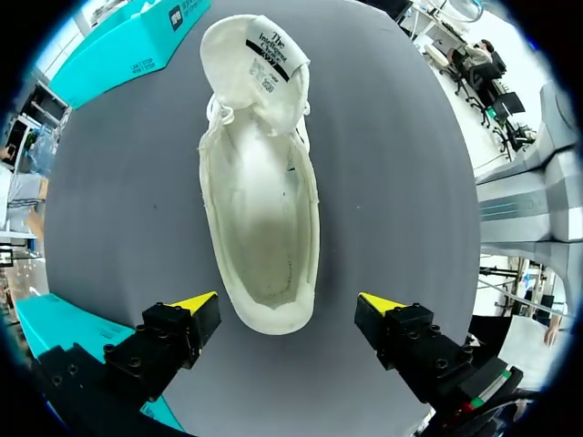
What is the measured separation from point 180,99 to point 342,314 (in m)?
0.368

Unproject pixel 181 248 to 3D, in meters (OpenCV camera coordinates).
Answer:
(-0.122, 0.028, 0.193)

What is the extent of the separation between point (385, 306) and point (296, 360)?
18.6 cm

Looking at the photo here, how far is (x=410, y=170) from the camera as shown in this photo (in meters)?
0.245

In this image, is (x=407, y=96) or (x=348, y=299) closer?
(x=348, y=299)

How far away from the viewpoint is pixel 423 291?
0.235 meters

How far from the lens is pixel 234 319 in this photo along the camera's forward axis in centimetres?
19.5

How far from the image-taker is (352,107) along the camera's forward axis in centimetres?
23.9

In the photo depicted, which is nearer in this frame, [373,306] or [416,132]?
[373,306]

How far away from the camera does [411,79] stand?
0.276m

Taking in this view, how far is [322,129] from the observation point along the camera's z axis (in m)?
0.228

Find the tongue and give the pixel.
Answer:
(260,59)

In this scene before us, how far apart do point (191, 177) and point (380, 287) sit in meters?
0.272

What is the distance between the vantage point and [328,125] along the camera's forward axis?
230mm

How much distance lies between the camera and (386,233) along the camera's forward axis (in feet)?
0.754

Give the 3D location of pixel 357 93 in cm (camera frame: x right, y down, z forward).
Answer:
(10.9, -20.9, 24.4)

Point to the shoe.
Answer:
(265, 201)

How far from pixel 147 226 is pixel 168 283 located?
0.074 m
